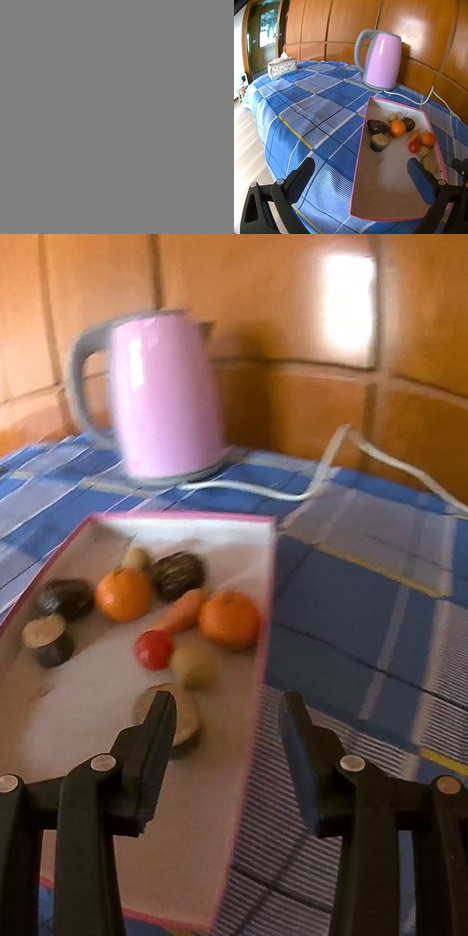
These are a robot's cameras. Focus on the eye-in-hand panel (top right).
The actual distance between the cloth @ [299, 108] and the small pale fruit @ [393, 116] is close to 27.1 cm.
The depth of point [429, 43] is 34.7 cm.
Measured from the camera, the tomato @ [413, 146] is 20.6 cm away.
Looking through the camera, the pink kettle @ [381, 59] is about 36.5 cm away.
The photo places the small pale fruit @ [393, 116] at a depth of 27.6 cm.
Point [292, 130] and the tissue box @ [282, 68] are 46.2 cm apart.
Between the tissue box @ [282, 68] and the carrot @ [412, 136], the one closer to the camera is the carrot.
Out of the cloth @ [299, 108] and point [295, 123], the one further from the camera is the cloth @ [299, 108].
